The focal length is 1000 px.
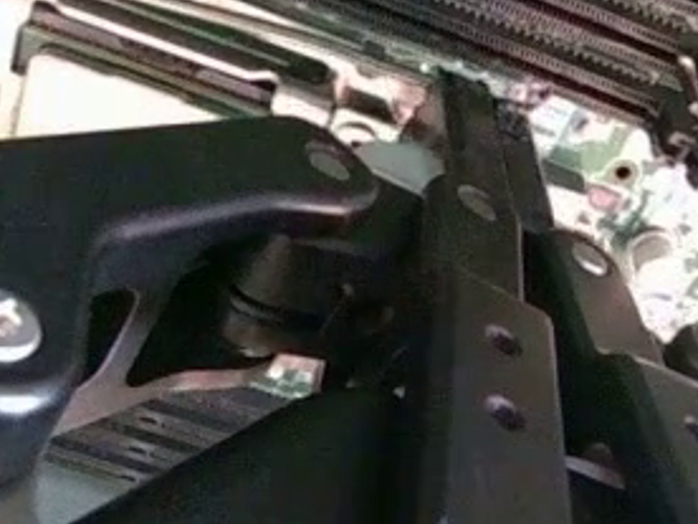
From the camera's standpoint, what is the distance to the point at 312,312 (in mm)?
111

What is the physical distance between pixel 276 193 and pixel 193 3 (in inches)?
2.49

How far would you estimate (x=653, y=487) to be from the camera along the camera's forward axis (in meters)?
0.09

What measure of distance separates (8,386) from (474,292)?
0.04 metres

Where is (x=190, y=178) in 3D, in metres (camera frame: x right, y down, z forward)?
(-0.015, -0.008, 0.099)

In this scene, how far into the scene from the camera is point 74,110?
0.16 meters

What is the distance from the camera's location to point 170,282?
0.326 feet

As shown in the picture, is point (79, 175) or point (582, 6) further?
point (582, 6)

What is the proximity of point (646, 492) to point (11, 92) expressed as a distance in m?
0.12

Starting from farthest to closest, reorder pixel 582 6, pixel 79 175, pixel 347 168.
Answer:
1. pixel 582 6
2. pixel 347 168
3. pixel 79 175

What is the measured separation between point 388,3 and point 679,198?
0.06 m

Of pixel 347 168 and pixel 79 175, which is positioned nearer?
pixel 79 175

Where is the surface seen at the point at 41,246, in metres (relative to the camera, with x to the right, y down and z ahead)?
(-0.025, -0.001, 0.081)

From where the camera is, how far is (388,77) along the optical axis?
0.16 metres

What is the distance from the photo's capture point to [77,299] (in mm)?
78

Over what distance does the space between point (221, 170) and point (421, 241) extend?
0.02 m

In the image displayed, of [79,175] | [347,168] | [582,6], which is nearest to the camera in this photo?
[79,175]

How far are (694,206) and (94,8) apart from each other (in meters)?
0.10

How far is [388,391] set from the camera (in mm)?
91

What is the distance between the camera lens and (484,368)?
0.284ft

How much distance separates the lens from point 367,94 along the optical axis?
16.1cm

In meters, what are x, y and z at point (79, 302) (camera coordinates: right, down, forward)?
(-0.021, 0.003, 0.078)
